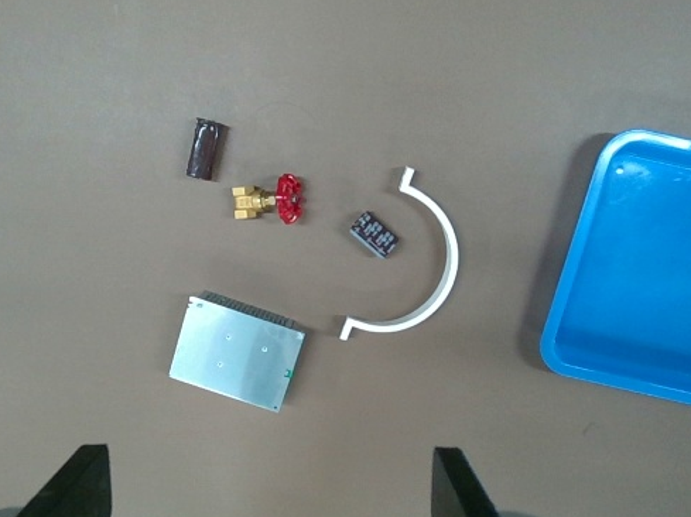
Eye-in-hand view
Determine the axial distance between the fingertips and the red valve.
About 41 cm
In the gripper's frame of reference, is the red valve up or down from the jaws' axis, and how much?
11 cm up
